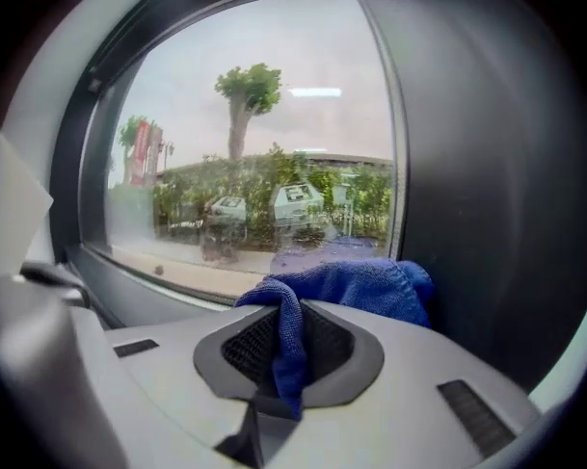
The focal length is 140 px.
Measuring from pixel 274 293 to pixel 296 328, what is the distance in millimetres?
29

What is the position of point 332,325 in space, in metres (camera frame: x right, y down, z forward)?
(0.020, 0.047, 0.068)

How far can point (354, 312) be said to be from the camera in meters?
0.076

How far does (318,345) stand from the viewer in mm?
76

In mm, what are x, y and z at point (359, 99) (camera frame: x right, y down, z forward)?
(71, -144, 112)

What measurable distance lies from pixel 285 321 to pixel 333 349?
3.5 centimetres

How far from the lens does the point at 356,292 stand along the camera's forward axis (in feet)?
0.310

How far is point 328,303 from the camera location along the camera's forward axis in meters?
0.094

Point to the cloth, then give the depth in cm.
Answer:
(361, 283), 9.3 cm

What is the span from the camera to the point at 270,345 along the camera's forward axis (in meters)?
0.081

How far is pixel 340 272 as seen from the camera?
3.90 inches

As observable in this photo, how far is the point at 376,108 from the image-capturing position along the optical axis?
4.32 inches

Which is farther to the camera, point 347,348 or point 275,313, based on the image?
point 275,313

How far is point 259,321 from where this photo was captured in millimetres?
69

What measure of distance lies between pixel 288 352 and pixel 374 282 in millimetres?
75

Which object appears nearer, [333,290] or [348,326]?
[348,326]
